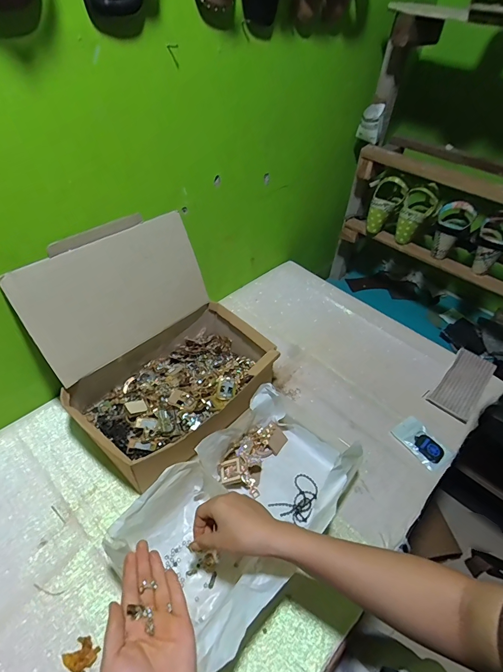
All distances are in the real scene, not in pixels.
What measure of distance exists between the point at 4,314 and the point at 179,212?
0.332 m

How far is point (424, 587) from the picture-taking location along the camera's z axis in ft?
1.120

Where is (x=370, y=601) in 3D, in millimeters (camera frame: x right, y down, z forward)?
(117, 261, 351)

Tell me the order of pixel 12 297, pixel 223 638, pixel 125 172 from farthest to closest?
1. pixel 125 172
2. pixel 12 297
3. pixel 223 638

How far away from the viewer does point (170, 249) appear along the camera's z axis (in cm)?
65.6

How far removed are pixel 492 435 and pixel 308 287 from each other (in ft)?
1.875

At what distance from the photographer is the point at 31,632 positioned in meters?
0.440

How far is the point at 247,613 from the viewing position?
15.14 inches

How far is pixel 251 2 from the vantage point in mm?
531

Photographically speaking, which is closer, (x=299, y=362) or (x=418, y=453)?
(x=418, y=453)

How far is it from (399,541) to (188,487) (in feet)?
1.087

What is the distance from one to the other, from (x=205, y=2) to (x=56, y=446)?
27.87 inches

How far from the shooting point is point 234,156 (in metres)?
0.702

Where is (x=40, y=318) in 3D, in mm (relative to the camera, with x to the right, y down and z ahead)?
(-314, -26, 529)

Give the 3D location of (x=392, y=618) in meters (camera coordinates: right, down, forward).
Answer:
(0.135, 0.270, 0.341)

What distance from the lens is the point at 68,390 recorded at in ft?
1.872

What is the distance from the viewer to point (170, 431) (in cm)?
58.9

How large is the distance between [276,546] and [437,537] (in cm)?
102.0

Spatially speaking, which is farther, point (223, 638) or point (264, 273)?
point (264, 273)

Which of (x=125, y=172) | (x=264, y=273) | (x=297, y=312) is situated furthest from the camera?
(x=264, y=273)

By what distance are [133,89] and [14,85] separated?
0.154 meters

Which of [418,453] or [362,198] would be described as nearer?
[418,453]

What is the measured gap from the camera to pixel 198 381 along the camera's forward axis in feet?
2.190
